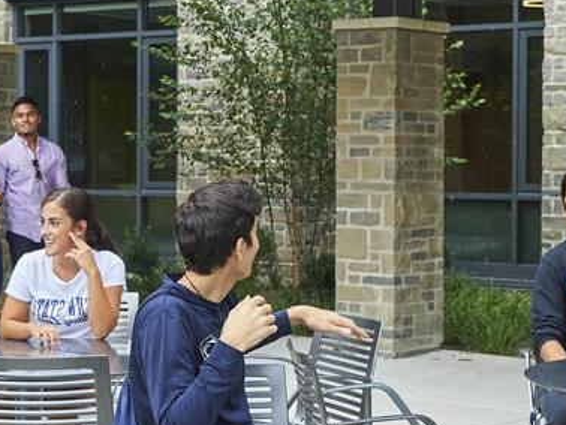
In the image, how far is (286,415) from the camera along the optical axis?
16.7ft

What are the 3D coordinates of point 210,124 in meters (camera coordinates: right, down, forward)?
(-0.74, -0.89, 15.72)

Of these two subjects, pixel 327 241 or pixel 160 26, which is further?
pixel 160 26

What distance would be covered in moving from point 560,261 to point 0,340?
242cm

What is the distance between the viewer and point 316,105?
14.7 meters

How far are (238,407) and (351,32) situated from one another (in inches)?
307

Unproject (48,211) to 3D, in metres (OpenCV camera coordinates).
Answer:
(-1.01, 0.00, 6.70)

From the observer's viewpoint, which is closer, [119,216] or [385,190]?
[385,190]

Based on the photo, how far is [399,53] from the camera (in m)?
11.7

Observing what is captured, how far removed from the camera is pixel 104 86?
19344 millimetres

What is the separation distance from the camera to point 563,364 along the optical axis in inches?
239

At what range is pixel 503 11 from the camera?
1623cm

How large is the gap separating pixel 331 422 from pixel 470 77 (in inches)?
415

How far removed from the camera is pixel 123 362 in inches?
242

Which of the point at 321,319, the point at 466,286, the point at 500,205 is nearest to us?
the point at 321,319

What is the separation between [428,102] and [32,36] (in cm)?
915

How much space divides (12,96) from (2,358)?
404 inches

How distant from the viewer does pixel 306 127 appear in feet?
48.5

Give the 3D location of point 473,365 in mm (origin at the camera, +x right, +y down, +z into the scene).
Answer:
(1398, 1122, 11453)

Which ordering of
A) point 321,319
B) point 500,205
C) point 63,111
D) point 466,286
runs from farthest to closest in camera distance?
point 63,111 → point 500,205 → point 466,286 → point 321,319

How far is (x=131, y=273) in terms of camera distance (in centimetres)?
1496

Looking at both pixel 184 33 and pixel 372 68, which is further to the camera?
pixel 184 33

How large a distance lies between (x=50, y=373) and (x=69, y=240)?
1395 mm
